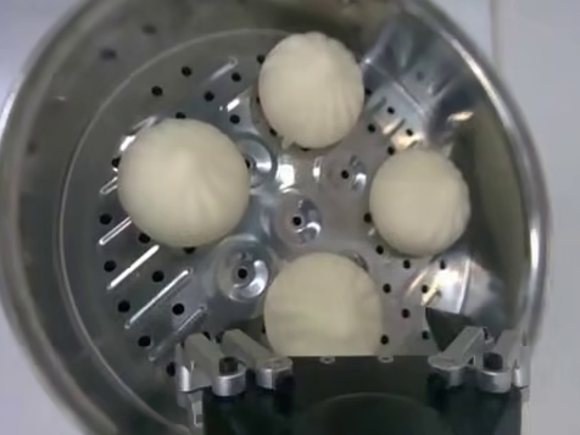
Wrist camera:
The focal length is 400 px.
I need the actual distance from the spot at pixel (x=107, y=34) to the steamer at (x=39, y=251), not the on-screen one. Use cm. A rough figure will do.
12 cm.

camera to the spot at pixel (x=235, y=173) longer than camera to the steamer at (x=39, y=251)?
Yes.

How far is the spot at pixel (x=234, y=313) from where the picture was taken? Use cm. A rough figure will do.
26 cm.

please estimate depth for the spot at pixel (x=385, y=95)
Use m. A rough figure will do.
0.30 m.

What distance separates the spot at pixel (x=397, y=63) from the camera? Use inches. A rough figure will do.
11 in.

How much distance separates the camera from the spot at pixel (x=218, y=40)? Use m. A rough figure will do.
0.29 m.

